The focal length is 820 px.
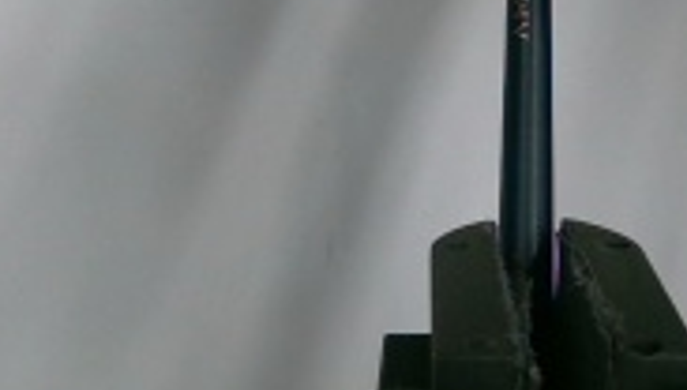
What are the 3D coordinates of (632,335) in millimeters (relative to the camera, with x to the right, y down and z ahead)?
(27, 13, 74)

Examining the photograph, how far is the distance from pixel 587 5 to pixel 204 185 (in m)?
0.119

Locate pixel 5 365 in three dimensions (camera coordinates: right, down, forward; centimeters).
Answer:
(-8.1, 4.2, 20.8)

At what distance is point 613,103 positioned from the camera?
0.220 meters

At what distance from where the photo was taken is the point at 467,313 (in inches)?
3.18

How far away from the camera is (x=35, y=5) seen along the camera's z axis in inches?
9.66

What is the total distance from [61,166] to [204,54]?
4.8 cm

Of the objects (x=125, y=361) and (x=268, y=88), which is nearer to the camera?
(x=125, y=361)

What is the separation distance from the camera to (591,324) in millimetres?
78

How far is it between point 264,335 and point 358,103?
0.068 m

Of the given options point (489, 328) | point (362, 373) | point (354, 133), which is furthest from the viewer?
point (354, 133)

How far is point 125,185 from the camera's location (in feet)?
0.732

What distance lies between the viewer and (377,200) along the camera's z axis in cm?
21.5

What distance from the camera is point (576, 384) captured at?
0.265ft

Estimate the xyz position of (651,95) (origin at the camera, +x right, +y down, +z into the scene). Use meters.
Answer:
(0.086, -0.028, 0.220)

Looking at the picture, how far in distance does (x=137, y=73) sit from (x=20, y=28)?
1.43 inches

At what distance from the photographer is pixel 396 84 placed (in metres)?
0.227

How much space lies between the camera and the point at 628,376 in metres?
0.071

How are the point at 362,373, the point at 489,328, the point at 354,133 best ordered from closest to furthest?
the point at 489,328, the point at 362,373, the point at 354,133

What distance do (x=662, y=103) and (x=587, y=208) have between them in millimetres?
39

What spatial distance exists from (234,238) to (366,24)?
7.1 cm

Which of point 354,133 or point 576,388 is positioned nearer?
point 576,388

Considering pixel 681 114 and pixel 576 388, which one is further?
pixel 681 114
